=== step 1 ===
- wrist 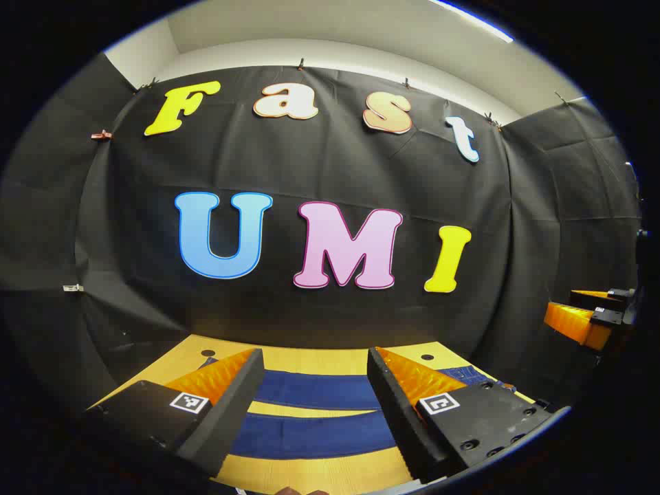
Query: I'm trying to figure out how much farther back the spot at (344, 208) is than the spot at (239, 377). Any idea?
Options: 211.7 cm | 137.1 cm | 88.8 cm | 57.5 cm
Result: 57.5 cm
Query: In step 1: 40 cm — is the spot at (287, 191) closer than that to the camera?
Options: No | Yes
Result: No
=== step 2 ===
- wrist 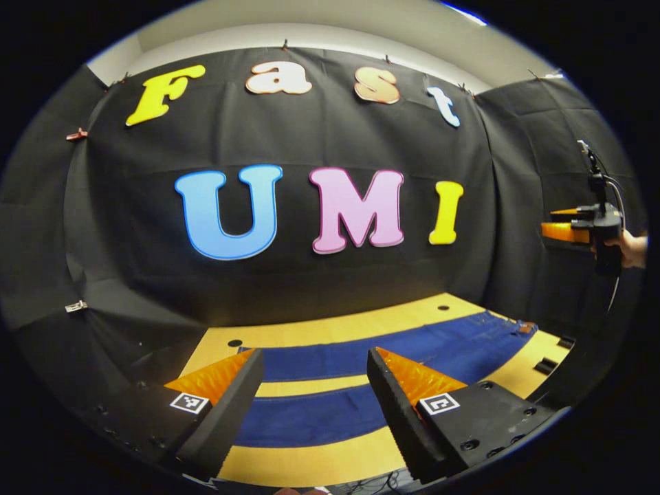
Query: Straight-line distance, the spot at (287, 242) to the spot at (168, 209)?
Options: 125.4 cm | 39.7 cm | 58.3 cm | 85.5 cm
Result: 39.7 cm
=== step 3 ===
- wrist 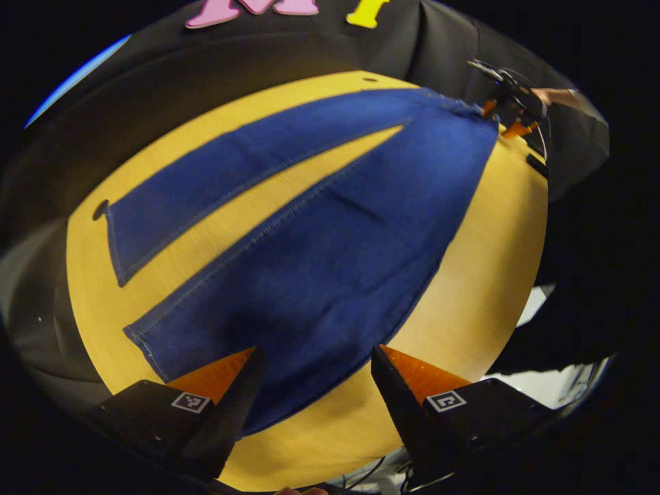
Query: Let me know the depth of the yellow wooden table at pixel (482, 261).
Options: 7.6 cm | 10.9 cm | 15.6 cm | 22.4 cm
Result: 22.4 cm
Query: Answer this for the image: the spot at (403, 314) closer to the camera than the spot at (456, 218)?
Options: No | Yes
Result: Yes
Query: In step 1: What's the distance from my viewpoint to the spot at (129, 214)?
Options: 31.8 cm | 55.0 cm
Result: 55.0 cm
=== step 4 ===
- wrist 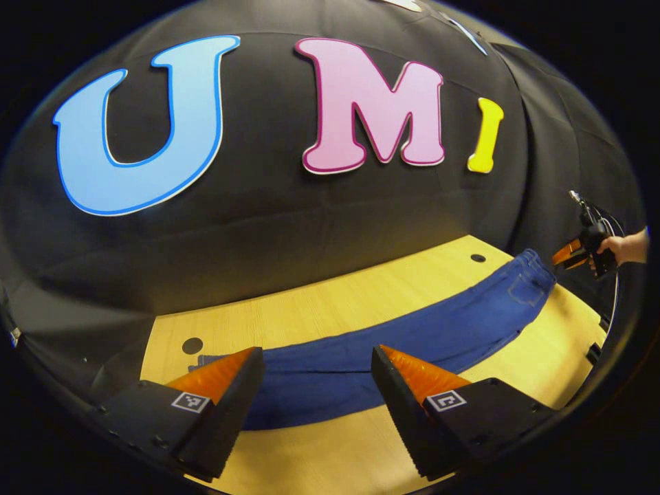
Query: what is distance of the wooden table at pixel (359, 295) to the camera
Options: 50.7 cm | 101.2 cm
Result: 50.7 cm
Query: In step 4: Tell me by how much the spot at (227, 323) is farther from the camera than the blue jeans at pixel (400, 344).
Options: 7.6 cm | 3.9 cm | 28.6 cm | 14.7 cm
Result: 7.6 cm
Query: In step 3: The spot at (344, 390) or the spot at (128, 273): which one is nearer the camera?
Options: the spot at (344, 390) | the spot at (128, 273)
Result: the spot at (344, 390)
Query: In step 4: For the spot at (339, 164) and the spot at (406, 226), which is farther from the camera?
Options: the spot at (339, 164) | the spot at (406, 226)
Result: the spot at (406, 226)
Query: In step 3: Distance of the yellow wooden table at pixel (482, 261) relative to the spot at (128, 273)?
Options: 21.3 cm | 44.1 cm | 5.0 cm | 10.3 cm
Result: 44.1 cm
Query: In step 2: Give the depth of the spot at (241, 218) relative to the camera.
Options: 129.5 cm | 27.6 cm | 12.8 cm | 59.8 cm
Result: 59.8 cm
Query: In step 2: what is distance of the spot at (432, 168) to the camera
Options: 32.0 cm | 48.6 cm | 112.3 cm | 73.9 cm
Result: 73.9 cm
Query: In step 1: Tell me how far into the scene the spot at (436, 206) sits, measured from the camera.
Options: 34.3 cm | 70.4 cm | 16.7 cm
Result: 70.4 cm
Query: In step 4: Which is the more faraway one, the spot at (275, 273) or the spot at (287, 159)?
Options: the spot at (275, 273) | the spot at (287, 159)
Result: the spot at (275, 273)
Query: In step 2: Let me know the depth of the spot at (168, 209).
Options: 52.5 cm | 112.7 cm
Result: 52.5 cm
